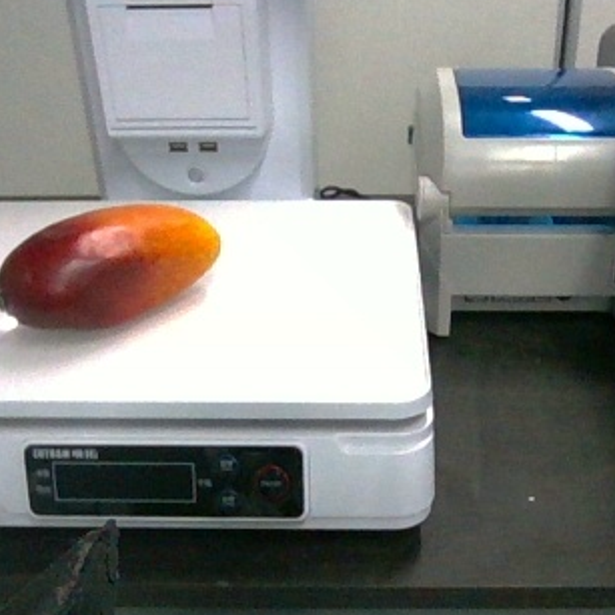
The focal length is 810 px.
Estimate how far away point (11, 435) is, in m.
0.38
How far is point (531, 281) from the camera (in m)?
0.59
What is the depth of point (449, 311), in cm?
60.4
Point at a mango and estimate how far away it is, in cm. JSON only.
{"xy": [107, 265], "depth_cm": 40.0}
